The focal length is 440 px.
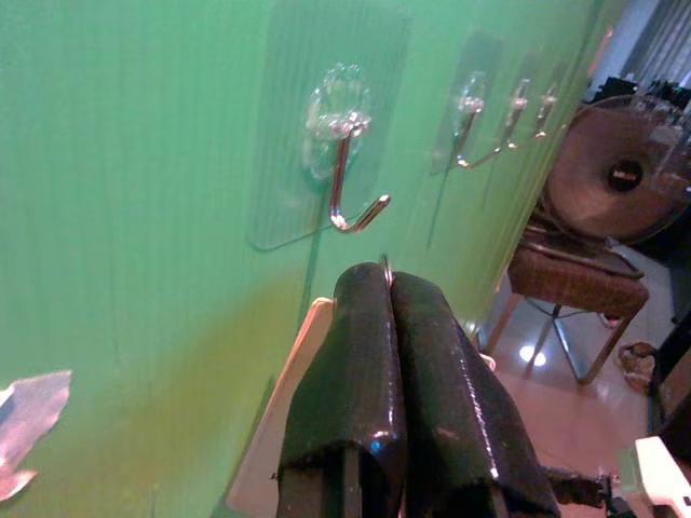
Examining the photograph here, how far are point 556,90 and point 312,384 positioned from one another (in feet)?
1.215

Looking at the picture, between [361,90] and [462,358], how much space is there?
7.8 centimetres

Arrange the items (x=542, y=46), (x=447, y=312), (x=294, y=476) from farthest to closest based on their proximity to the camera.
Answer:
1. (x=542, y=46)
2. (x=447, y=312)
3. (x=294, y=476)

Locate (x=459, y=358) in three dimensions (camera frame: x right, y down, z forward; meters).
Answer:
(0.017, 0.015, 0.066)

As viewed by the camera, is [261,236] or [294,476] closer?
[294,476]

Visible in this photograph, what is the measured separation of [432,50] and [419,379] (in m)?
0.116

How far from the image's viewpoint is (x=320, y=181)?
11.6cm

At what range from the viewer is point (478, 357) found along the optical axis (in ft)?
0.229

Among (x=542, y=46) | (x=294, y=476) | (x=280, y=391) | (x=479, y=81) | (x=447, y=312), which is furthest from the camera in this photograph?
(x=542, y=46)

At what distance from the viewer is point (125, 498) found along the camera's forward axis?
107 mm

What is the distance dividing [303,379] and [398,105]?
9.5cm

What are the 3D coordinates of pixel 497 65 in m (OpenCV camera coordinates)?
(0.069, -0.090, 0.205)

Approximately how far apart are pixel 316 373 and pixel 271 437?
6.6 centimetres

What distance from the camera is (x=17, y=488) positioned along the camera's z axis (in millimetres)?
76

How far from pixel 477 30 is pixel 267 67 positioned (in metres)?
0.116

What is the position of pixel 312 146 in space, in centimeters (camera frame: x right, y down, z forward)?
(-0.9, -2.8, 10.8)

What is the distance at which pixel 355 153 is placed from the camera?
126mm

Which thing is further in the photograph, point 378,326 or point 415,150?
point 415,150

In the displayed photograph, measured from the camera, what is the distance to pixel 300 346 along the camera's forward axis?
0.407 ft

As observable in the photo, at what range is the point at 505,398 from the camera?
0.065 m

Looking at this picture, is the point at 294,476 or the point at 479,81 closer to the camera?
the point at 294,476

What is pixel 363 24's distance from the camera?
105mm

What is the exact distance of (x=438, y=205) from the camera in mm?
220
